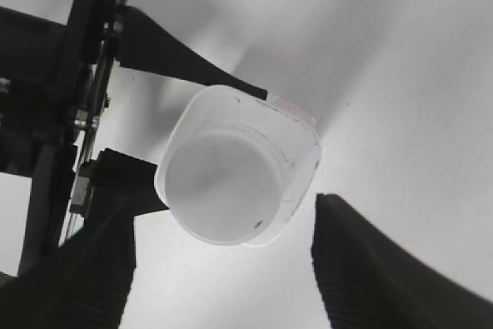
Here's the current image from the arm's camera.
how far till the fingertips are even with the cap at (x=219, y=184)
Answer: approximately 1.5 centimeters
